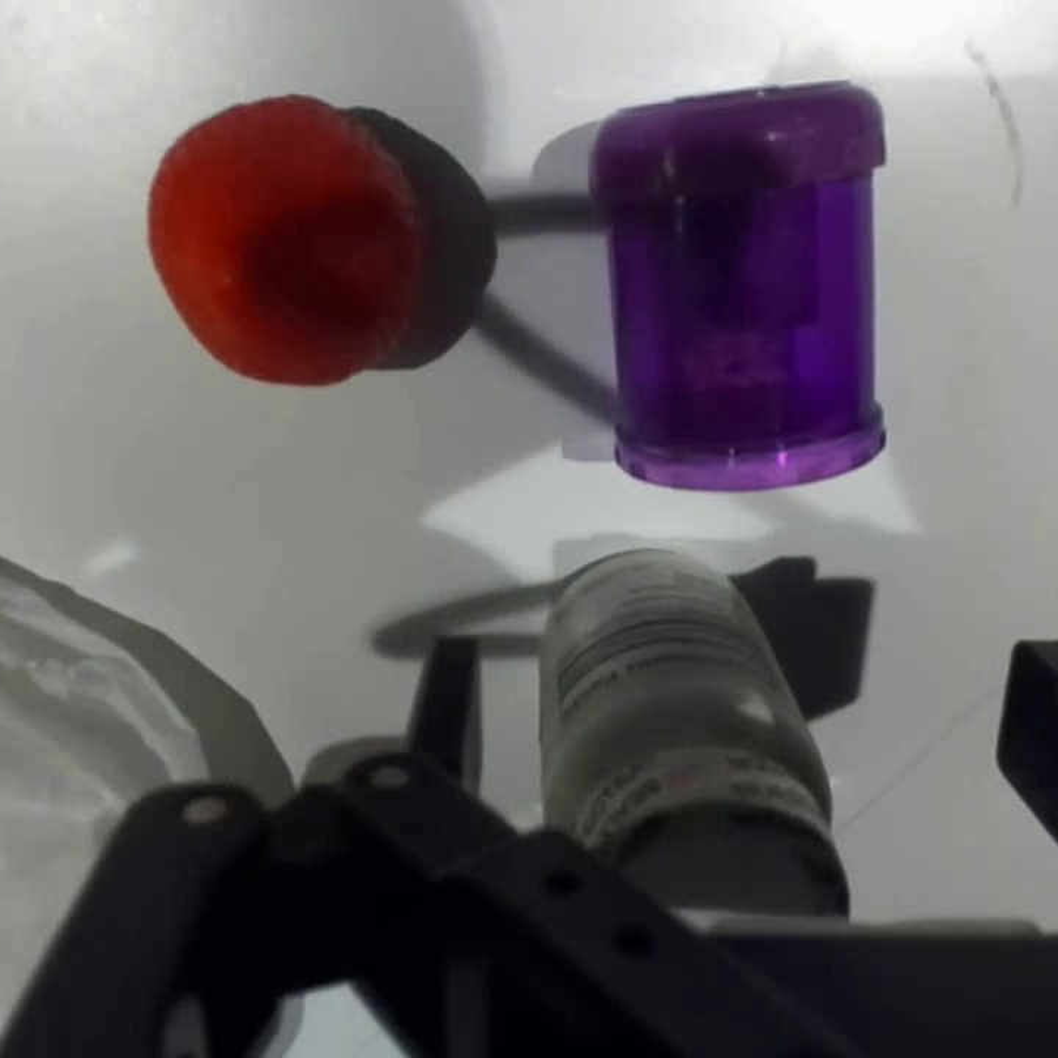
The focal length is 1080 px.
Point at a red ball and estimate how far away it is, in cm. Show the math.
Position in the image: (282, 241)
Endpoints: (225, 112), (355, 372)
Size in the image = sqrt((355 - 225)^2 + (372 - 112)^2) = 291 px
True size ≈ 4.4 cm
Distance from the camera = focal length * true size / size in the image = 1080 * 4.4 / 291 = 16.3 cm
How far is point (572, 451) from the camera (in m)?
0.213
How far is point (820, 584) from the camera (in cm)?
22.4
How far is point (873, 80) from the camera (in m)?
0.189
